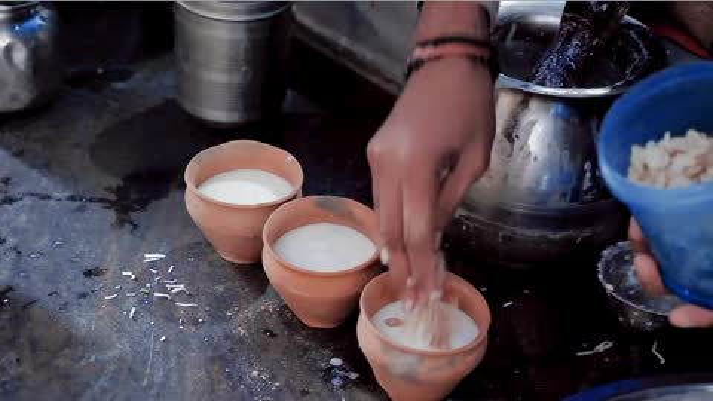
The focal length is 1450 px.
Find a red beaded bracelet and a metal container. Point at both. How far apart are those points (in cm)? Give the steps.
Red beaded bracelet: pixel (453, 49), depth ≈ 90.7 cm
Metal container: pixel (632, 291), depth ≈ 115.6 cm
Difference across the image ≈ 23.1 cm
Depth difference = 115.6 − 90.7 = 24.9 cm
Total distance = √(difference across the image² + depth difference²) = √(23.1² + 24.9²) = 34.0 cm
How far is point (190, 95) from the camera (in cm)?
138.2
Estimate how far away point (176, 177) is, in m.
1.33
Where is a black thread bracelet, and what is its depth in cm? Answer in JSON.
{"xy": [477, 60], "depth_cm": 91.0}
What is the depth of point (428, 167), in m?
0.86
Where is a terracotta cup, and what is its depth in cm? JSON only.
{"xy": [320, 285], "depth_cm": 110.7}
